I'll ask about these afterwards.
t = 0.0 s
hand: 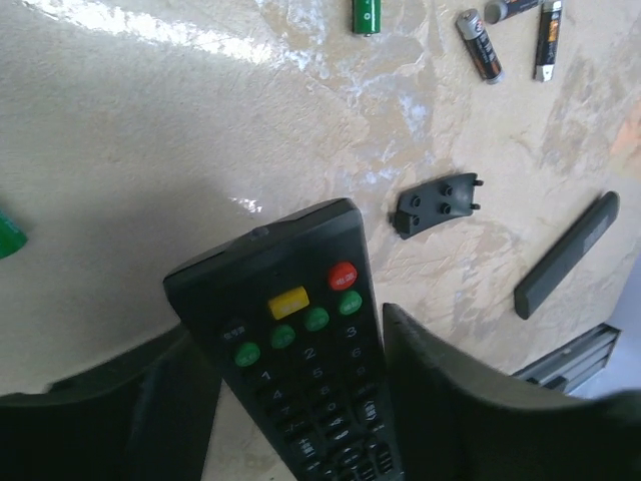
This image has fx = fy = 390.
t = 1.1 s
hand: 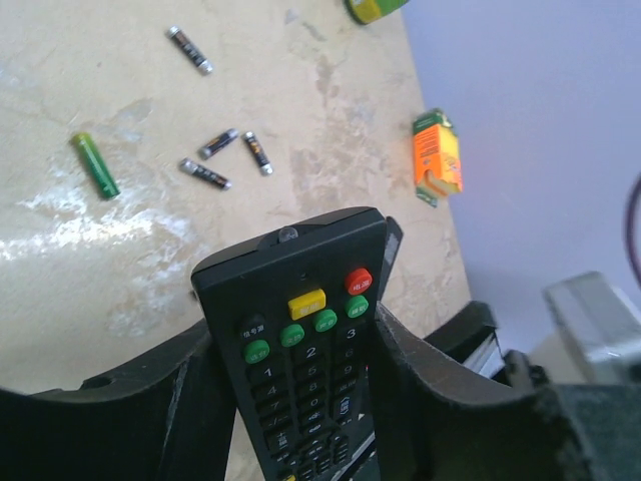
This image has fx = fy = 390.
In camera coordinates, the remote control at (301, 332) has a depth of 10.6 centimeters.
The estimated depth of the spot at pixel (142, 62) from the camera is 29.4 centimeters.
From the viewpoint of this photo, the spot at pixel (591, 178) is 60.8 centimeters away.
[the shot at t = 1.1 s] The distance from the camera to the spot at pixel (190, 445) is 8.1 centimeters.
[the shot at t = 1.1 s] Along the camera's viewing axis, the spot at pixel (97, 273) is 24.7 centimeters out.
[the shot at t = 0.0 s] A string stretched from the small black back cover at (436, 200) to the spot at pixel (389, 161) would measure 4.5 centimeters.
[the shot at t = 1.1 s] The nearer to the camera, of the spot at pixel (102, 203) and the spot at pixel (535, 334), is the spot at pixel (102, 203).
